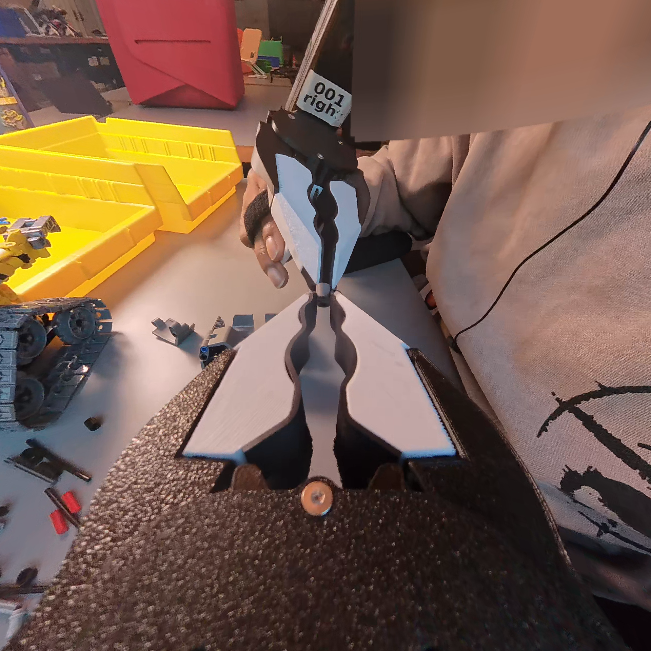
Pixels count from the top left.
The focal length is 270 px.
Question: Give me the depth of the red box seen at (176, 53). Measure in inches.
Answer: 28.8 in from the camera.

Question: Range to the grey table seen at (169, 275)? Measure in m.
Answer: About 0.359 m from the camera.

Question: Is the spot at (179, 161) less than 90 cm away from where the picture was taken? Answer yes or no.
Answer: yes

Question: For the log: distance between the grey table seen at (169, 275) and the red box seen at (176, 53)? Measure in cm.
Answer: The distance is about 78.5 cm.

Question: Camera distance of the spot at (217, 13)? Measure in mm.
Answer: The spot at (217, 13) sits about 703 mm away.

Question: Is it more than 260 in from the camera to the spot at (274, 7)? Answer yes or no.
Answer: no

